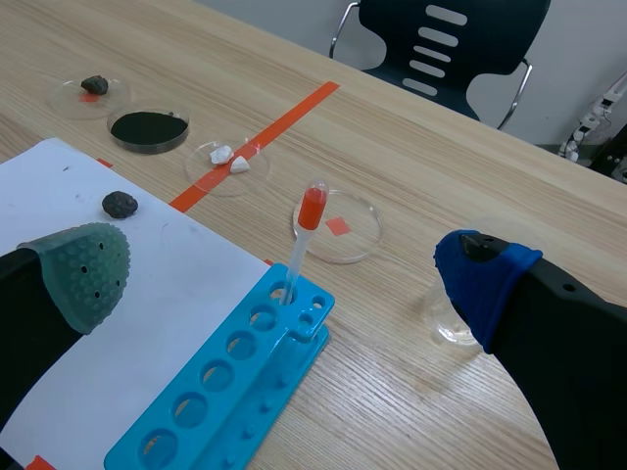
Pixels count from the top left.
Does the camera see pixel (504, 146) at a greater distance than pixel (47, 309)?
yes
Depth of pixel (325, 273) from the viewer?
approx. 35.8 cm
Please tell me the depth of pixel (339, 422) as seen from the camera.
approx. 27.8 cm
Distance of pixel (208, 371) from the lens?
approx. 22.3 cm
